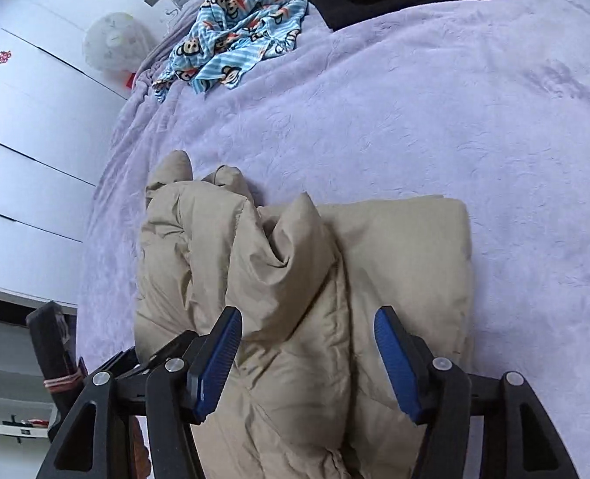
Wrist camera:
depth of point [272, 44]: 18.0 inches
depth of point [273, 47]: 17.9 inches
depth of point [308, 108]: 14.6 inches
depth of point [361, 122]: 12.5 inches
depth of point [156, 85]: 26.6 inches
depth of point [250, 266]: 5.7 inches
